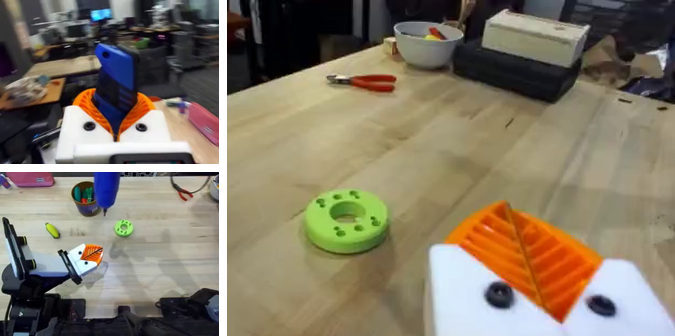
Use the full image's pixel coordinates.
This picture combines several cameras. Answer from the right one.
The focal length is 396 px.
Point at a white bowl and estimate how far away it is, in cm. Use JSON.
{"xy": [427, 44], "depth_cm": 81.7}
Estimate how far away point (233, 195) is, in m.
0.458
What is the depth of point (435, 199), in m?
0.484
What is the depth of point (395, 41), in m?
0.943
